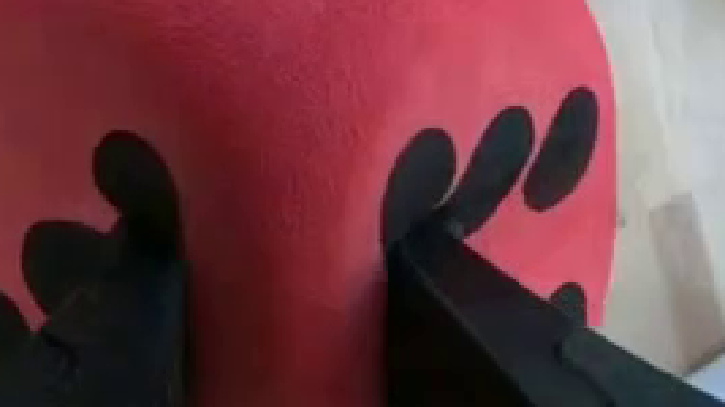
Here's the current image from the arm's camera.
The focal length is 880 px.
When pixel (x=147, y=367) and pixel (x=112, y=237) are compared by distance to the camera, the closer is pixel (x=147, y=367).
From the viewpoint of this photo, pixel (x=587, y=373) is 7 centimeters away.
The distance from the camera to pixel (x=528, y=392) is 7 centimeters.
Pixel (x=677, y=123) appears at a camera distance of 29 centimeters.
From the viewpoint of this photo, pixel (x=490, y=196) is 12 centimeters away.
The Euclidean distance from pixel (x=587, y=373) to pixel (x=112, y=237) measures 6 centimeters.
